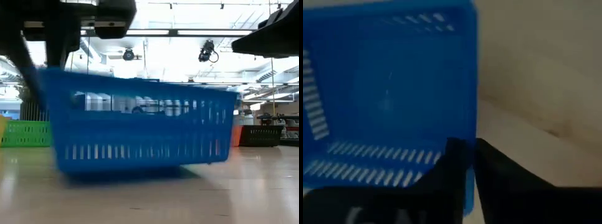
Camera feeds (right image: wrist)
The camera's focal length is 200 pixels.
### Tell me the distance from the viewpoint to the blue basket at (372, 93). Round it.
17 cm.

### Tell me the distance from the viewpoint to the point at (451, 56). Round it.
15 cm.

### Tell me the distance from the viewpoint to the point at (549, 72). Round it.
15 cm.

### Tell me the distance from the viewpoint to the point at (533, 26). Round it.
15 cm.

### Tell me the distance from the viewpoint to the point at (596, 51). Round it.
14 cm.

